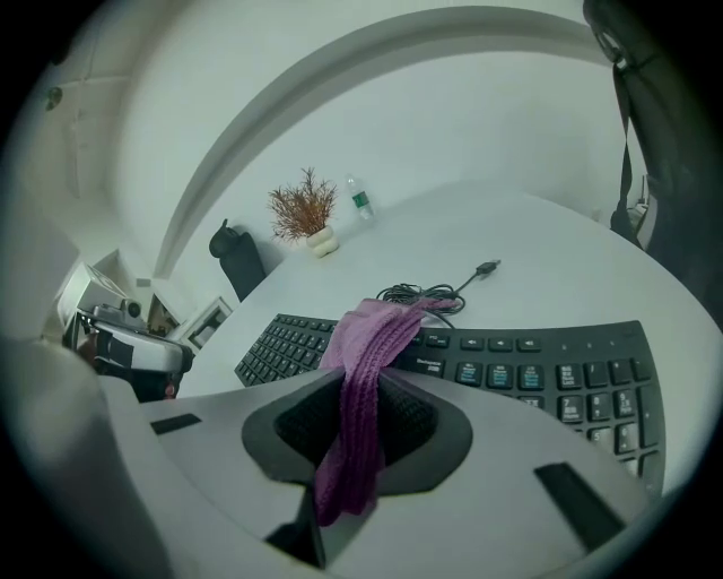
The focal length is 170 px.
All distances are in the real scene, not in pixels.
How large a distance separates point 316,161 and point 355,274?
0.70m

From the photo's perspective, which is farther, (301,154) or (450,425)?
(301,154)

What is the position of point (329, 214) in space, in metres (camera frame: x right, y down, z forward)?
(-0.107, -0.235, 0.525)

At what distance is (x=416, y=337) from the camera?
13.3 centimetres

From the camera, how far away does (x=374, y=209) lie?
30.49 inches

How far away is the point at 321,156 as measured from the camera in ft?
2.21

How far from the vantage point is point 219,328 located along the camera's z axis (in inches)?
19.24

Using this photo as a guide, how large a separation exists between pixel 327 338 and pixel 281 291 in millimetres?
334

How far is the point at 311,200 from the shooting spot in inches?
18.31

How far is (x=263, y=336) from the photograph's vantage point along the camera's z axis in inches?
10.22

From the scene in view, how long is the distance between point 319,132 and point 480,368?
953mm

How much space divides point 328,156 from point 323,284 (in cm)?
67.7

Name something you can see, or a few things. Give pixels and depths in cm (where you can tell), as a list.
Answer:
- black keyboard [542, 368]
- purple cloth [379, 329]: 10.4 cm

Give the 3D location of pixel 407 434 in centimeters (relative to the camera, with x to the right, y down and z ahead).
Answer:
(2.2, 7.3, 6.7)

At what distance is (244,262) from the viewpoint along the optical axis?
0.94m

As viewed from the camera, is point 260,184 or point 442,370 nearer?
point 442,370

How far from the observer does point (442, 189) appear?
59.9 centimetres

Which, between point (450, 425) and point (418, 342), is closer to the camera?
point (450, 425)
